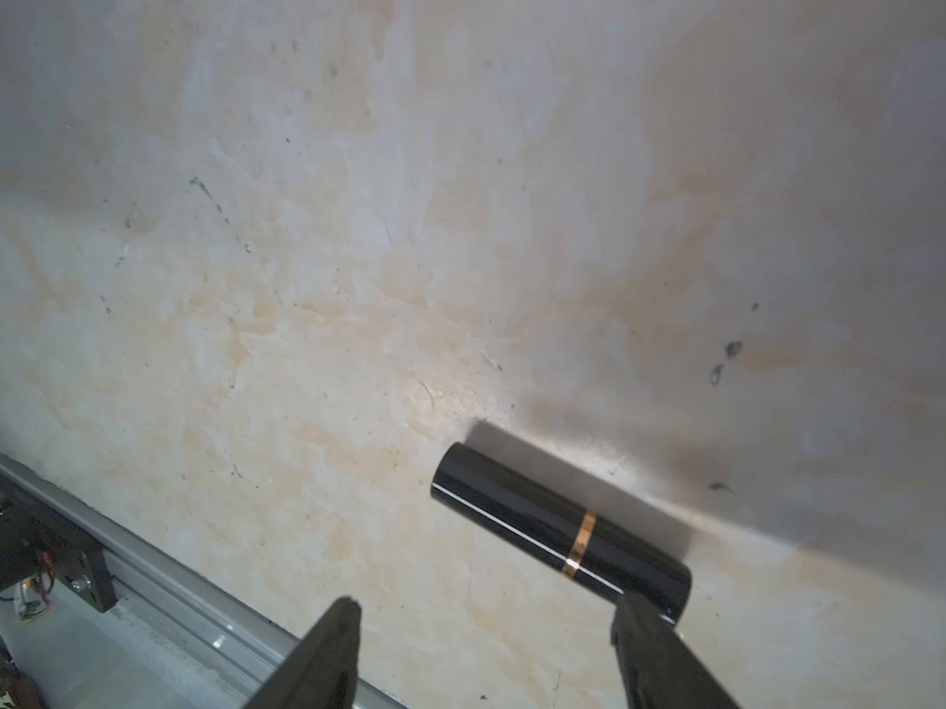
Compared with the jaws, is the glossy black cylindrical lipstick at (563,532) on the left or the right?
right
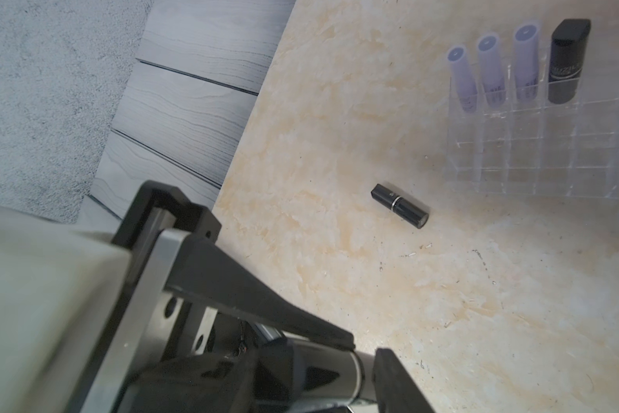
Compared with the jaws, is the loose black lipstick at (399,206) on the left or the right?
right
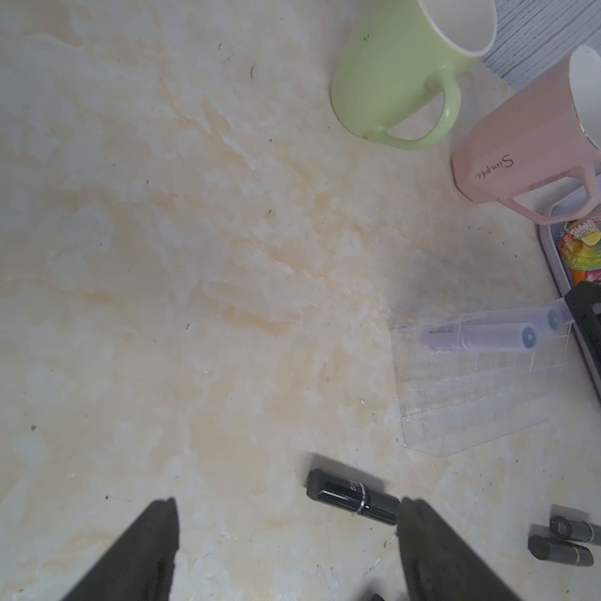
Compared with the jaws, is the lone black lipstick at (353,497) on the left or the right?
right
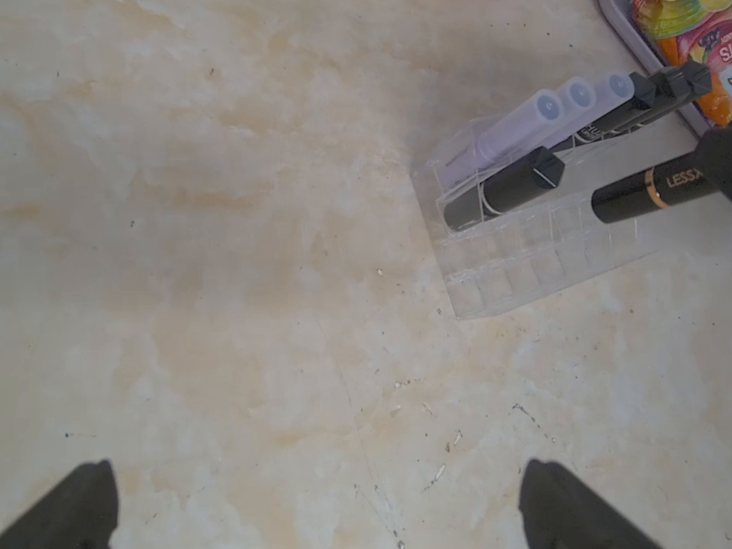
Compared with the jaws, is the organizer at (526,279) on the left or the right?
right
